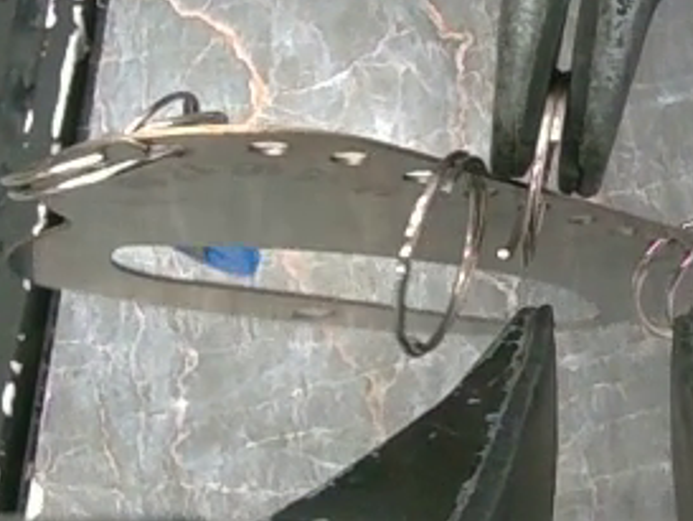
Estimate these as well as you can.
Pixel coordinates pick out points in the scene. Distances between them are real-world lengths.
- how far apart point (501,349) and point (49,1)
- around 280 mm
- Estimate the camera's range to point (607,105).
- around 118 mm
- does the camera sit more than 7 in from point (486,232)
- nope
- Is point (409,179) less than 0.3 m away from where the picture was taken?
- yep
